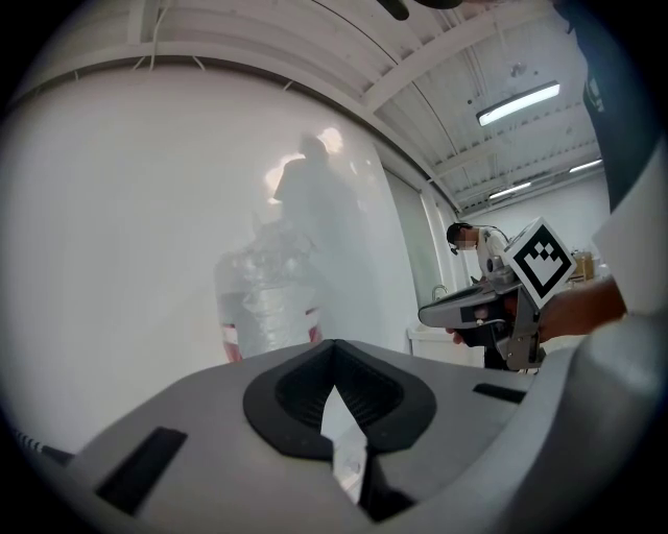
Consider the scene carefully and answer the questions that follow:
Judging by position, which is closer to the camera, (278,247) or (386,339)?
(278,247)

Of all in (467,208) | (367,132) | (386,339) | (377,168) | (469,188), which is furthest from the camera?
(467,208)

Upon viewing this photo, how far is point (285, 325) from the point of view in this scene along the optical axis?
287mm

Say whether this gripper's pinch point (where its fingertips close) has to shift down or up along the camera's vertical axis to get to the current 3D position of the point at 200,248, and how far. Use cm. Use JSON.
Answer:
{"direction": "up", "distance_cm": 10.4}

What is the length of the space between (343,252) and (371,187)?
2.187 feet

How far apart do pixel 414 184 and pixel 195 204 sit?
2834 mm

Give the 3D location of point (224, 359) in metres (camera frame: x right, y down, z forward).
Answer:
(-0.327, 0.290, 0.384)

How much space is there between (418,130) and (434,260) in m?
1.796

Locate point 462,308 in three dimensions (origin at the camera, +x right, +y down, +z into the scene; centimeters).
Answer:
(14.8, 5.0, 14.6)

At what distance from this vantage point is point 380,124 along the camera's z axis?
1.298 metres

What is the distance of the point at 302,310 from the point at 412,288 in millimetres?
1062

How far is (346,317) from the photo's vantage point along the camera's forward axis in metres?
0.689

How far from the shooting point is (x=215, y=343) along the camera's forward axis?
0.383 meters

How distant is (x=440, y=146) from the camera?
5.875 ft

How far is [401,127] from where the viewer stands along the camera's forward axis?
1506 mm

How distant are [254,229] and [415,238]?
1.786 m

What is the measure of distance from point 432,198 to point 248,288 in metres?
3.129

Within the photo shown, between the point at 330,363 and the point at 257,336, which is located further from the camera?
the point at 257,336

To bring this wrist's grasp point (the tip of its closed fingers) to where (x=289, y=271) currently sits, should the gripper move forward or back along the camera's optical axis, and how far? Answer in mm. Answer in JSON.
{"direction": "forward", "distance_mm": 211}

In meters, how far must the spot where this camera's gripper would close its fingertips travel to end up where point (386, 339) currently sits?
0.861

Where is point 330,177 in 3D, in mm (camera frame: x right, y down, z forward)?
(-13, -505, 852)

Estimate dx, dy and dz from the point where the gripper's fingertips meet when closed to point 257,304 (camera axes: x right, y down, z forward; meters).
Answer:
(-0.146, 0.019, 0.160)

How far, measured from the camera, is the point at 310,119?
0.898m

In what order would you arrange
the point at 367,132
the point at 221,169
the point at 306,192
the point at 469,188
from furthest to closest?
the point at 469,188 → the point at 367,132 → the point at 306,192 → the point at 221,169

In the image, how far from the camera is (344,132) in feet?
3.675

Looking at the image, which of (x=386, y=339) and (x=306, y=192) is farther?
(x=386, y=339)

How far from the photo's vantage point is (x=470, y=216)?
12.688ft
